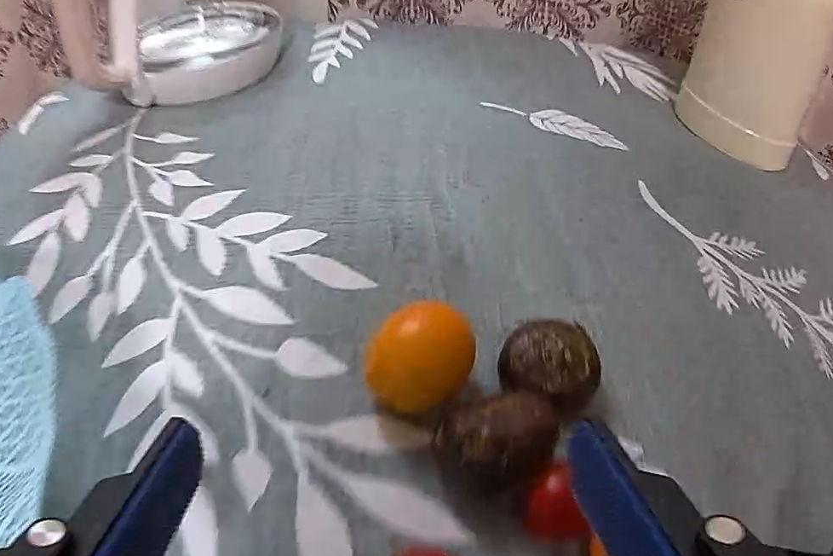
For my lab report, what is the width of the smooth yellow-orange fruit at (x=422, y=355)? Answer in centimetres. Probably around 4.4 centimetres.
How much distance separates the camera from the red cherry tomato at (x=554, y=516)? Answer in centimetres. Looks like 14.9 centimetres.
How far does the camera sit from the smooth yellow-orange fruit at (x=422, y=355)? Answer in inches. The camera is 7.2 inches from the smooth yellow-orange fruit at (x=422, y=355).
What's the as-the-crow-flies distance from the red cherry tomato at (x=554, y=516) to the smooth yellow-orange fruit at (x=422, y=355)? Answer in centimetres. It comes to 7.2 centimetres.
